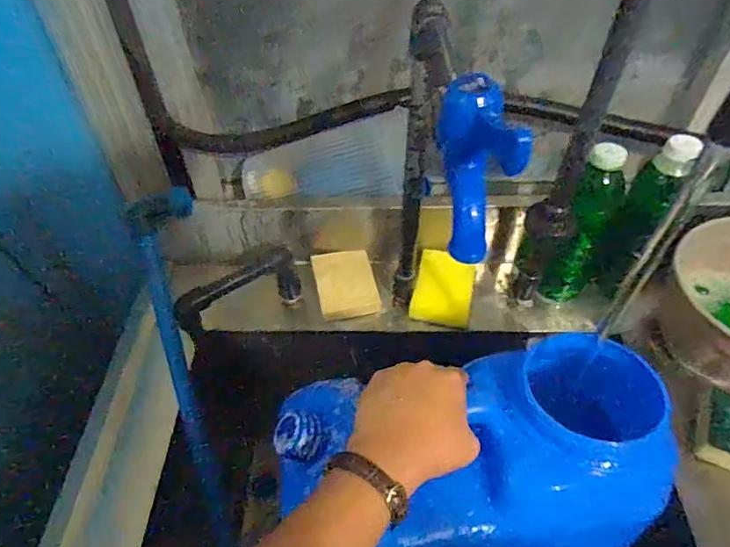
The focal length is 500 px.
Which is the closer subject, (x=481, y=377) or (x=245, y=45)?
(x=481, y=377)

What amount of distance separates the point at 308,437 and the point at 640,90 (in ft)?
1.953

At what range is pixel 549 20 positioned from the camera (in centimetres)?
58.7

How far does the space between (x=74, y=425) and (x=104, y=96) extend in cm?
39.2

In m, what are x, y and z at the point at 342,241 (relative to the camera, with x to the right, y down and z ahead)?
(-0.032, -0.042, 0.670)

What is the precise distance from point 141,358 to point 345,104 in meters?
0.426

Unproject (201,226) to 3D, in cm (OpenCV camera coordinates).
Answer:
(-22.1, -6.3, 66.3)

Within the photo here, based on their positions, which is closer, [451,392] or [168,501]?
[451,392]

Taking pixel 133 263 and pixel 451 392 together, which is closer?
pixel 451 392

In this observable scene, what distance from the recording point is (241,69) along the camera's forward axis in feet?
2.104

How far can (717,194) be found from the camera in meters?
0.691

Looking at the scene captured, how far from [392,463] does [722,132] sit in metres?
0.747

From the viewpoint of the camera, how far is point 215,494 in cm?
55.3

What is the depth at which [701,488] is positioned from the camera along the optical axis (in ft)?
1.638

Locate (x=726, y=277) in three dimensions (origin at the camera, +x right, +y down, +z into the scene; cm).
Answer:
(43.6, 0.6, 62.2)

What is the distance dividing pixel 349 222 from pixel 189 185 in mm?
284

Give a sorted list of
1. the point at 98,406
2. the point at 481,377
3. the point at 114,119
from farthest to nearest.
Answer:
the point at 114,119 → the point at 98,406 → the point at 481,377

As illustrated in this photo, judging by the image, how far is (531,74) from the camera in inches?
24.67

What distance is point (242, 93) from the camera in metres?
0.655

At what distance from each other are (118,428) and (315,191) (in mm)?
377

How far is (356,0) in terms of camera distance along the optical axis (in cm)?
61.2

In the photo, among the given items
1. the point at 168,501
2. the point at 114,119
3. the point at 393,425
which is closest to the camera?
the point at 393,425

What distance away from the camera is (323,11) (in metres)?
0.616
